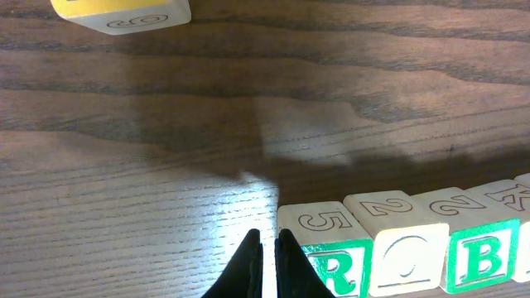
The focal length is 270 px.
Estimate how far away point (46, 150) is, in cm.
10.1
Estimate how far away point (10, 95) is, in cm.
9.5
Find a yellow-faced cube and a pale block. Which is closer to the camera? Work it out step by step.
Yellow-faced cube: at (114, 16), depth ≈ 7.1 cm
Pale block: at (479, 267), depth ≈ 10.6 cm
Compare the depths: 7.1 < 10.6
Answer: yellow-faced cube
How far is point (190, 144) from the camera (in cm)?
10.8
